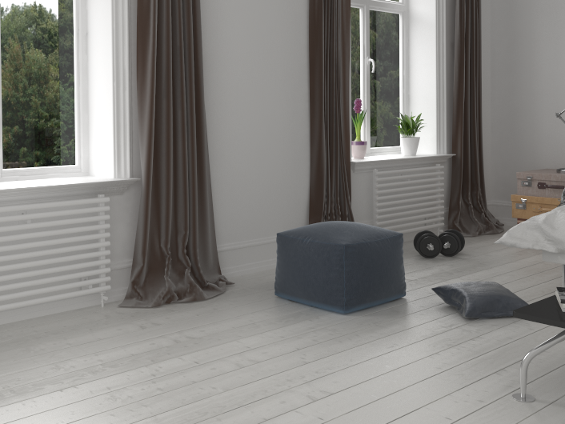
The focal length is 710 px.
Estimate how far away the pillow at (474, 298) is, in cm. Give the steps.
Edge pixels: (432, 288), (527, 304)
True size ≈ 49.8 cm
Size in the image = sqrt((527 - 432)^2 + (304 - 288)^2) = 96 px
Depth = focal length * true size / size in the image = 710 * 49.8 / 96 = 368.3 cm
